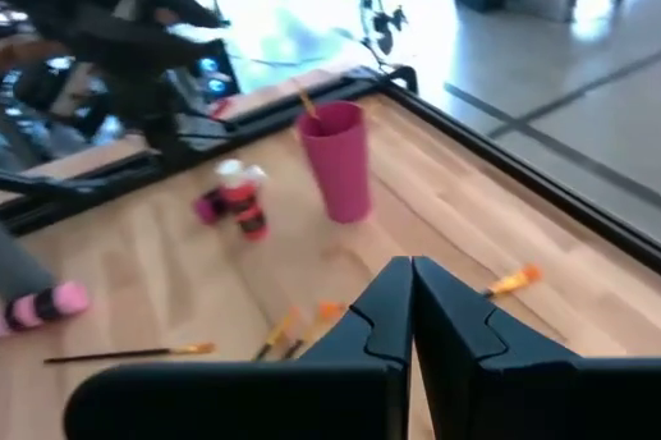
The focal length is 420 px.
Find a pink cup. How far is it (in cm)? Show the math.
Position in the image: (343, 114)
Endpoints: (327, 104), (348, 221)
Apparent span = sqrt((348 - 327)^2 + (221 - 104)^2) = 119 px
True span: about 14.0 cm
Depth = focal length * true span / apparent span = 420 * 14.0 / 119 = 49.4 cm
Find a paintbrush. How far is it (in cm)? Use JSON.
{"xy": [206, 348], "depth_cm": 40.5}
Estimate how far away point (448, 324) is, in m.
0.075
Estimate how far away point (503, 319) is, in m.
0.072
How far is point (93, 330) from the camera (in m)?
0.435
